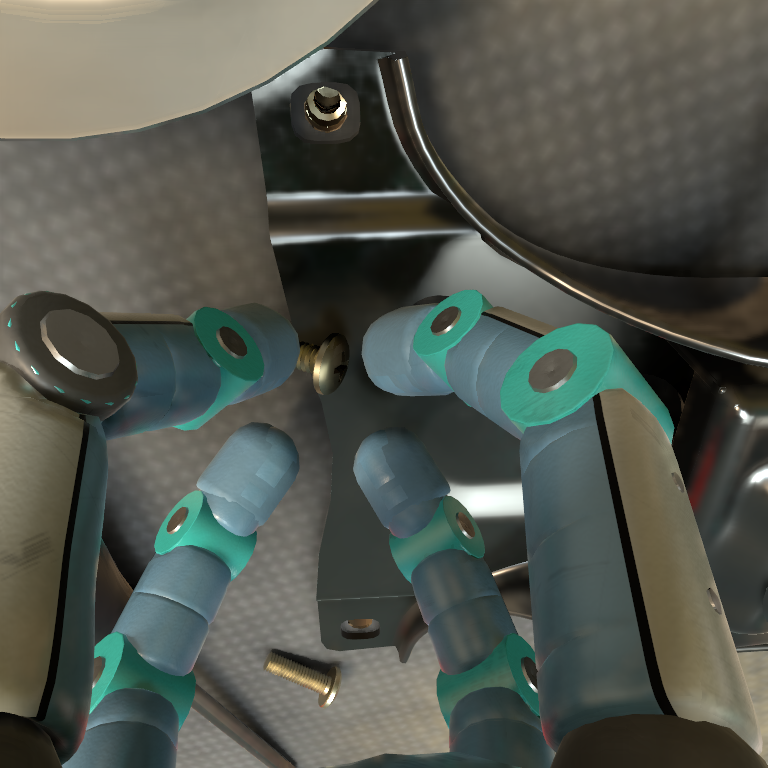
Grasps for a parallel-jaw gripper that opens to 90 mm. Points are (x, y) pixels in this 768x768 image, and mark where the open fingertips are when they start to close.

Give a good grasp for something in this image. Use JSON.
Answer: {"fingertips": [[293, 701], [321, 638]]}

